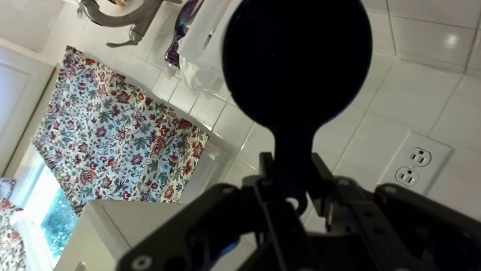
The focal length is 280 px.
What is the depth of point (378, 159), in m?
0.520
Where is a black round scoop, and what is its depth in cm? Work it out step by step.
Pixel: (298, 48)
Edges: (230, 90), (358, 90)
Size in the image = 358 − 230 = 128 px
Physical size ≈ 6.6 cm
Distance = focal length × physical size / size in the image = 280 × 6.6 / 128 = 14.4 cm
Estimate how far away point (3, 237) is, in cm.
119.6
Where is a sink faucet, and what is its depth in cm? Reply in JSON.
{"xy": [139, 18], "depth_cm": 89.1}
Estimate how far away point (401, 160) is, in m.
0.498
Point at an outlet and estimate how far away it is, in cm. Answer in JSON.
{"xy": [421, 155], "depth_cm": 48.2}
